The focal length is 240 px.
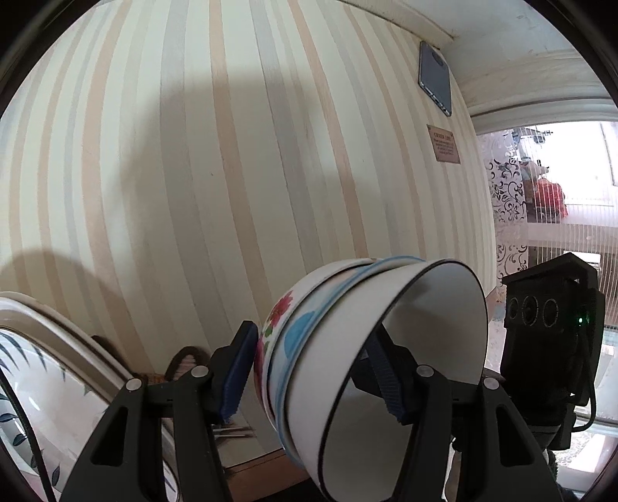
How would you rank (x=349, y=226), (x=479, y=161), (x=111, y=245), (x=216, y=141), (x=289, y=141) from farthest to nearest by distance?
(x=479, y=161) → (x=349, y=226) → (x=289, y=141) → (x=216, y=141) → (x=111, y=245)

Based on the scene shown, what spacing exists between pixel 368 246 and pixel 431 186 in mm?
109

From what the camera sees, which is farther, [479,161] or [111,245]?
[479,161]

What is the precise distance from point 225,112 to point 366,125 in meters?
0.111

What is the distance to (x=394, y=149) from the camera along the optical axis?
0.601 ft

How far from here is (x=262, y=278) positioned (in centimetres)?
13.9

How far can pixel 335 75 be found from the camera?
0.494 feet

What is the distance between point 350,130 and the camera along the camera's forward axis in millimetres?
160

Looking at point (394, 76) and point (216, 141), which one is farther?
point (394, 76)

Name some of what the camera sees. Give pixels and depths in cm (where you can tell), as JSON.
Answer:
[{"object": "small label", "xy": [443, 144], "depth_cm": 22.4}, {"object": "striped tablecloth", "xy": [193, 174], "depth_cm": 11.5}, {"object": "black-rimmed white inner bowl", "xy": [425, 328]}, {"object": "leaf-patterned plate", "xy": [39, 367]}, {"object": "phone", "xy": [435, 77], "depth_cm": 21.5}, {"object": "floral outer bowl", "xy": [278, 321]}]

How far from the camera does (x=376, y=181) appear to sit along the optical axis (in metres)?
0.175

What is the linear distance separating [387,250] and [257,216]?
0.351ft

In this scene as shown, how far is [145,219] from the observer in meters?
0.104

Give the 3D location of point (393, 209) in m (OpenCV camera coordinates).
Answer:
(0.068, -0.043, 0.185)

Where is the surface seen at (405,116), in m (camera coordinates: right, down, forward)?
(0.094, -0.143, 0.190)

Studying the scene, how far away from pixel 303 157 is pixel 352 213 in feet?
0.173

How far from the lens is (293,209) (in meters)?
0.145

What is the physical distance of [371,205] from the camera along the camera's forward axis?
0.174 metres
